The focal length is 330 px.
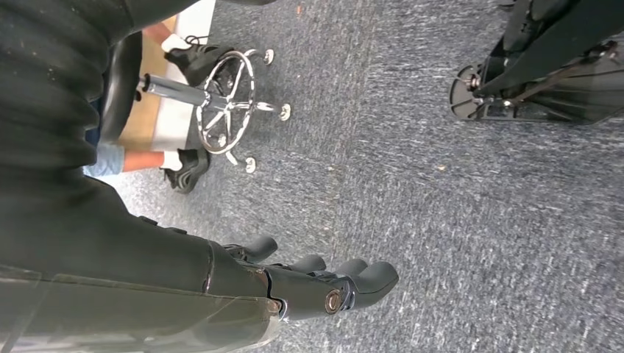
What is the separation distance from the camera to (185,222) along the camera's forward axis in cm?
150.0

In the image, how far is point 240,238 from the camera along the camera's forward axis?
1.183m

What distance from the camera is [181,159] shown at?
1.454 metres

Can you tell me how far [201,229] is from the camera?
1.393 meters
